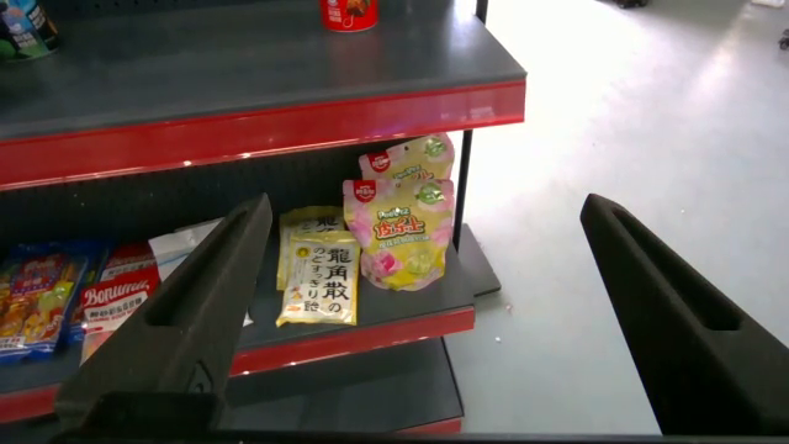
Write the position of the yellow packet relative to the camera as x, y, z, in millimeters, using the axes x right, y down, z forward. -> (-132, 132, 697)
